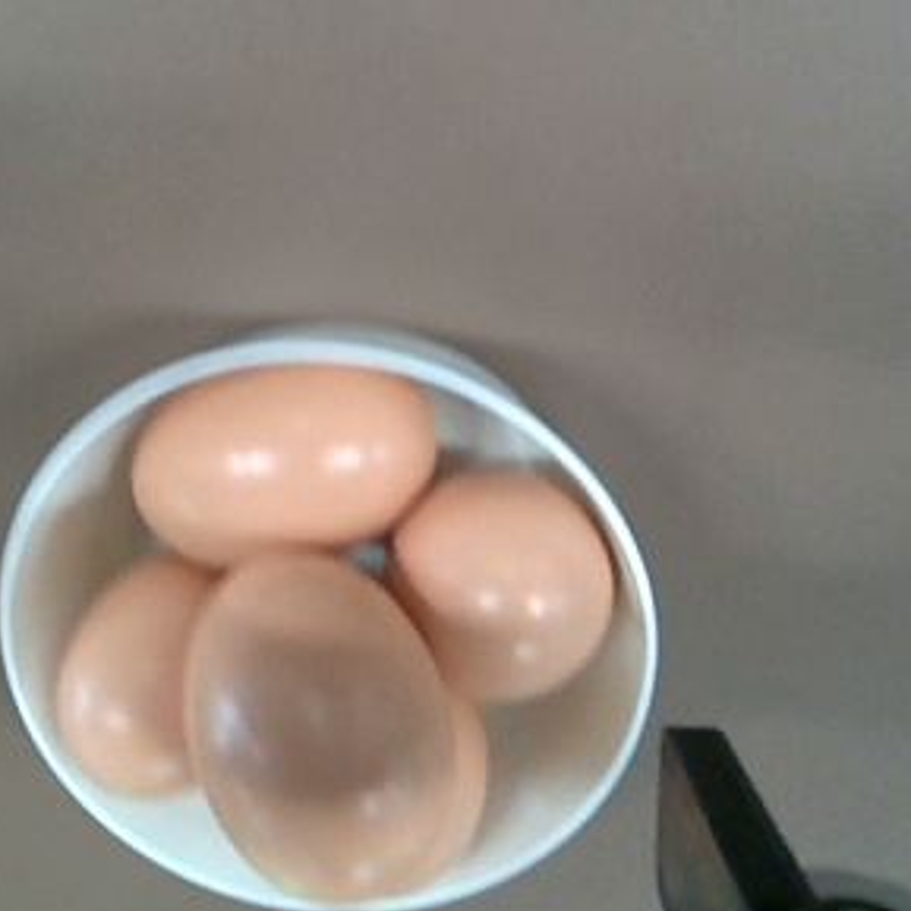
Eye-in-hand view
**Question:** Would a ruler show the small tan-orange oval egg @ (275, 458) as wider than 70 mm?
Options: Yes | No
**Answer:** No

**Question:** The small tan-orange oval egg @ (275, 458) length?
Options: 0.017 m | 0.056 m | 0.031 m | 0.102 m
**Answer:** 0.056 m

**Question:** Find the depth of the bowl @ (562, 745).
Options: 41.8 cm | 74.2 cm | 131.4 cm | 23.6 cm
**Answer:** 23.6 cm

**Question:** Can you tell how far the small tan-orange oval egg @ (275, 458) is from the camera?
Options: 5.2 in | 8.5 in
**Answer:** 8.5 in

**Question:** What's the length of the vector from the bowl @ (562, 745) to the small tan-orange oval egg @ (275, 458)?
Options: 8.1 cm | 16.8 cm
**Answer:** 8.1 cm

